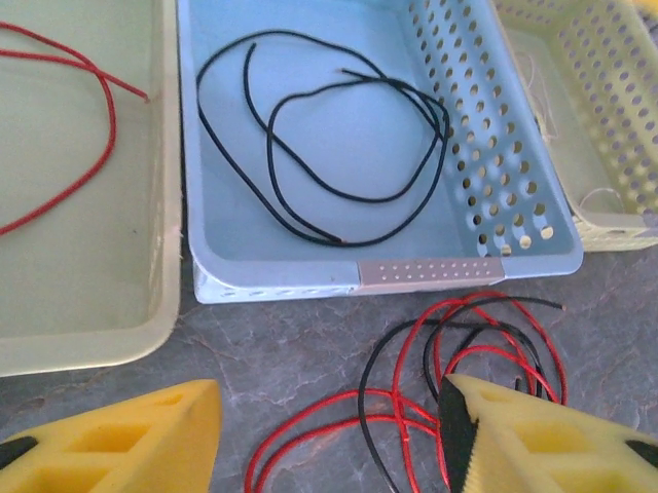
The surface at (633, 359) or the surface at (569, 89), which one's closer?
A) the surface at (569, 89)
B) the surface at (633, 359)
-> B)
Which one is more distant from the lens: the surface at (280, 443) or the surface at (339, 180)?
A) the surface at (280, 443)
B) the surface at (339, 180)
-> B)
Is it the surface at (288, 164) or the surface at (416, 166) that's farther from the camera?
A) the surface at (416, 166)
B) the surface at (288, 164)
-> A)
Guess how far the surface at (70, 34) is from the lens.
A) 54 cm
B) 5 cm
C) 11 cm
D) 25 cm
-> D)
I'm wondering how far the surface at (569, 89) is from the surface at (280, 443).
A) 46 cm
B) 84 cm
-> A)
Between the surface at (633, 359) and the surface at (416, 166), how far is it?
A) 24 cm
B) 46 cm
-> A)
